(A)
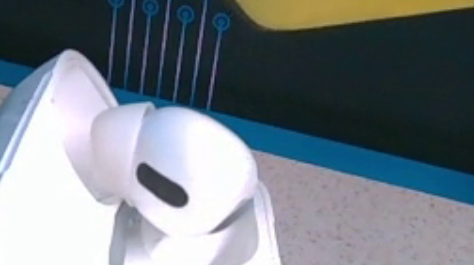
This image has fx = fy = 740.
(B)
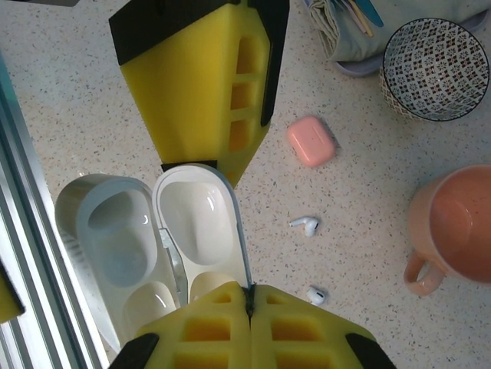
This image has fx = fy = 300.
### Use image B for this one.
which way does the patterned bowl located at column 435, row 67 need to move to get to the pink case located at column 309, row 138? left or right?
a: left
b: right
a

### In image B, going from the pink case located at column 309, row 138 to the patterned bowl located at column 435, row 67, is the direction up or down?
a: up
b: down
a

